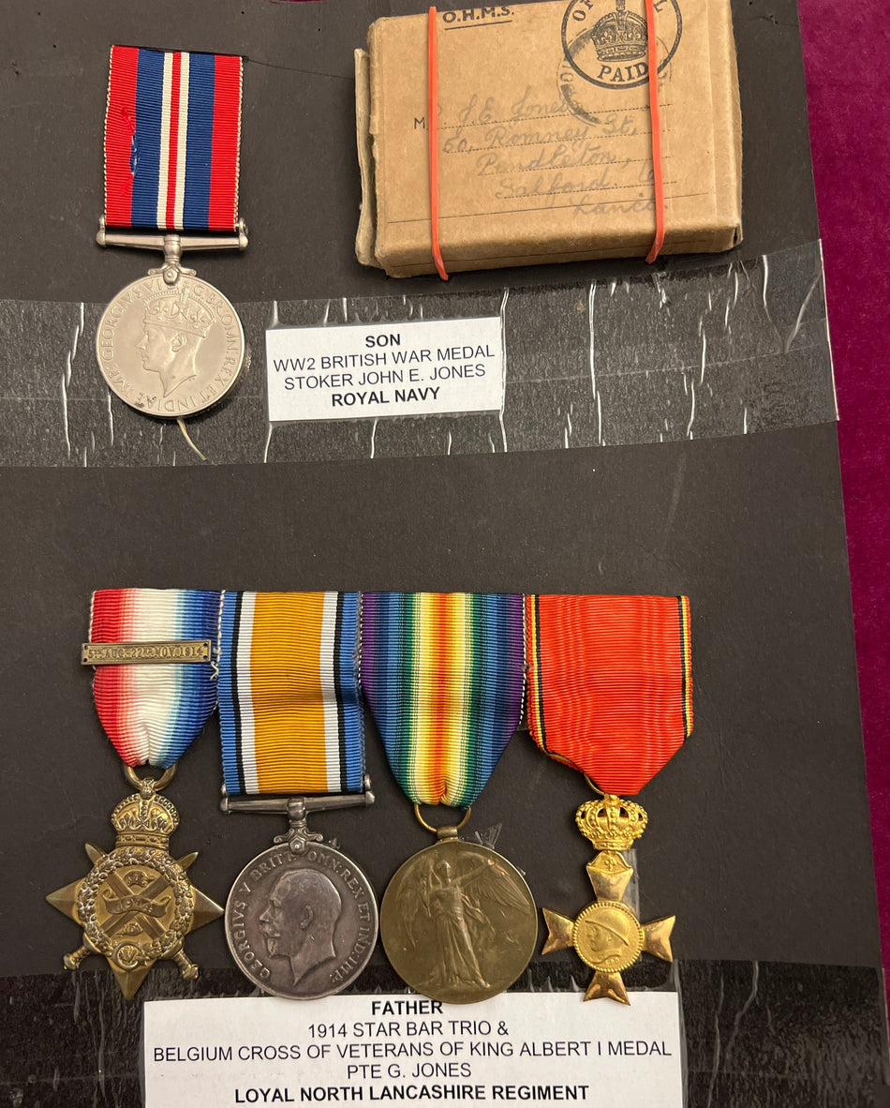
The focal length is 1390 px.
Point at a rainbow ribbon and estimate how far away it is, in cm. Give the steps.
Pixel: (444, 686)
Opposite edges: (437, 592), (449, 803)
Apparent size = √((449 − 437)² + (803 − 592)²) = 211 px
Real size ≈ 5.0 cm
Depth = focal length × real size ÷ apparent size = 1390 × 5.0 ÷ 211 = 32.9 cm
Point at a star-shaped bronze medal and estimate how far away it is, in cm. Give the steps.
Pixel: (138, 895)
Opposite edges: (126, 997), (148, 778)
Apparent size = √((148 − 126)² + (997 − 778)²) = 220 px
Real size ≈ 5.2 cm
Depth = focal length × real size ÷ apparent size = 1390 × 5.2 ÷ 220 = 32.9 cm
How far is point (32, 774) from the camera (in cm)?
33.3
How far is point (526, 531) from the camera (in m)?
0.33
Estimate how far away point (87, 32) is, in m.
0.35
